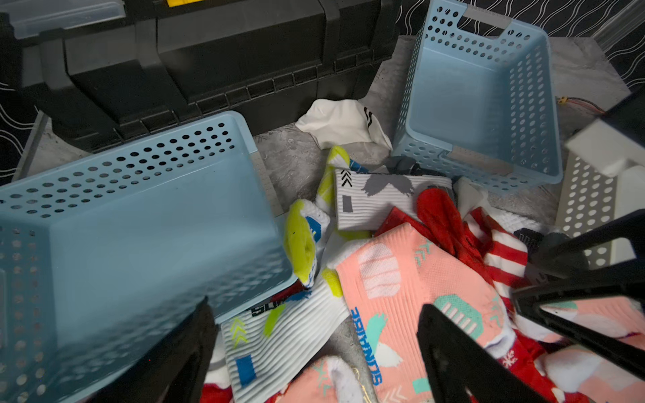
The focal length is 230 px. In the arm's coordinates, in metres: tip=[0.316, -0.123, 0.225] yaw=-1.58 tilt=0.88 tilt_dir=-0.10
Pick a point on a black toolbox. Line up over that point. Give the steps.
Black toolbox: at (126, 77)
Spot straight below the gripper: (302, 303)
Gap right in the picture ≈ -0.166 m
Gap up in the picture ≈ 0.176 m
Picture right, in the arm's axes = (cos(yaw), sin(yaw)) = (cos(-1.58), sin(-1.58)) = (-0.009, -1.000)
Picture up, in the arm's axes = (-sin(yaw), cos(yaw)) = (1.000, -0.009)
Move = gap right * picture right + gap up * picture up = -0.166 * (-0.009, -1.000) + 0.176 * (1.000, -0.009) = (0.177, 0.164) m
Target = tip + move = (0.316, -0.123) + (0.177, 0.164) = (0.493, 0.041) m
Length of the move = sqrt(0.177^2 + 0.164^2) = 0.241 m
Lined up before moving (within 0.02 m)? 0.241 >= 0.02, so no
